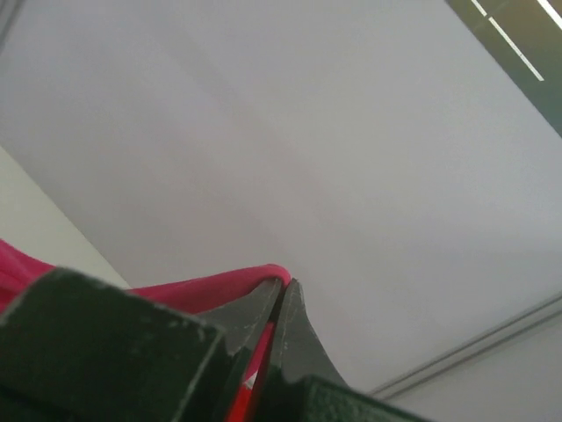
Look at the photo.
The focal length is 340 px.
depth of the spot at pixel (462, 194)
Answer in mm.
Approximately 641mm
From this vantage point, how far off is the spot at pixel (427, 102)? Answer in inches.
Approximately 23.3in
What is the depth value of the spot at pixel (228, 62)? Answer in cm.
Approximately 63.0cm
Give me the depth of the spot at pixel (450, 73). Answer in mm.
Approximately 572mm
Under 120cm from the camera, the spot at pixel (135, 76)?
Yes
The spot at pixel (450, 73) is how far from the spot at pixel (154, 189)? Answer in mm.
Approximately 618mm
